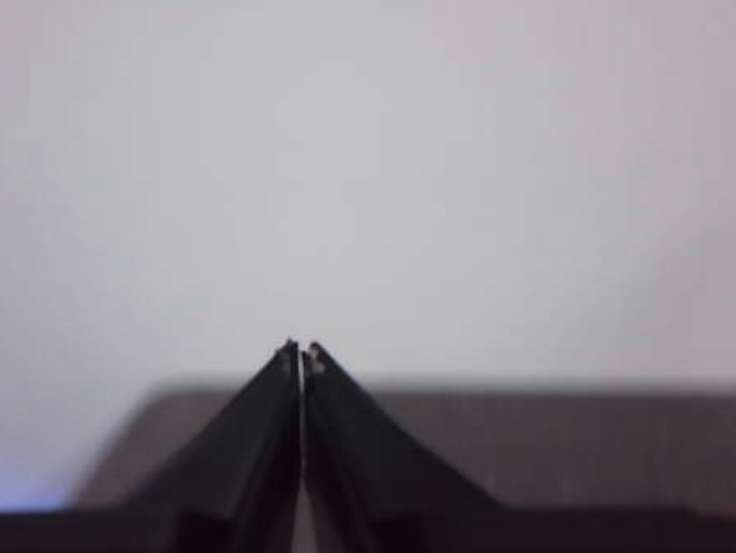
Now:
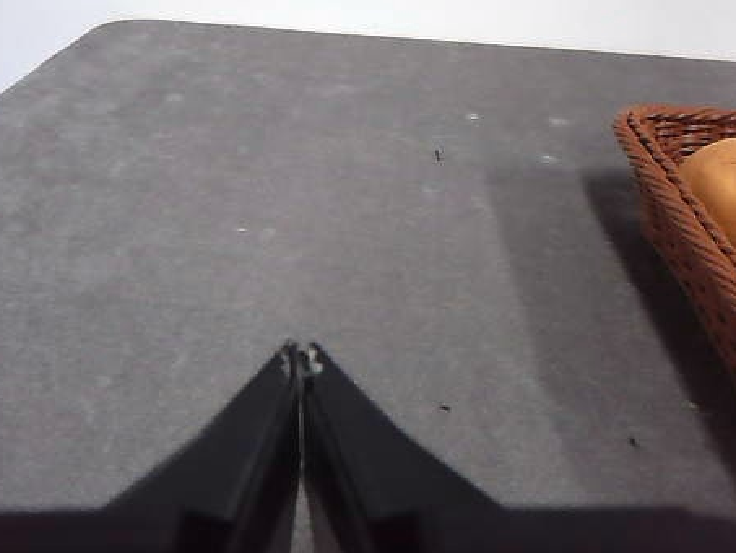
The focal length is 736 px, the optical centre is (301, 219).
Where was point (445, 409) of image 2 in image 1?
out of view
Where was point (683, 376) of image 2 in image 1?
out of view
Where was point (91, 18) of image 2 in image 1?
[134, 404]
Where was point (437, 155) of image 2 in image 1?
out of view
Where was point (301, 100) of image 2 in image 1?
hidden
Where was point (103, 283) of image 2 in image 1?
out of view
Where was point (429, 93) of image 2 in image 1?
hidden
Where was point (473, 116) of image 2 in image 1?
hidden
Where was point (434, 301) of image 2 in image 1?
out of view
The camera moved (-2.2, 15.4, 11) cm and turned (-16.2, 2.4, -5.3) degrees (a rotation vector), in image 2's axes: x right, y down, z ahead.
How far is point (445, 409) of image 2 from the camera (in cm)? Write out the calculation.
Match in image 1: out of view, so can't triangulate
Estimated depth ≈ 29.5 cm
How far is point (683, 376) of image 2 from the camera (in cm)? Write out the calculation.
Match in image 1: out of view, so can't triangulate
Estimated depth ≈ 31.7 cm
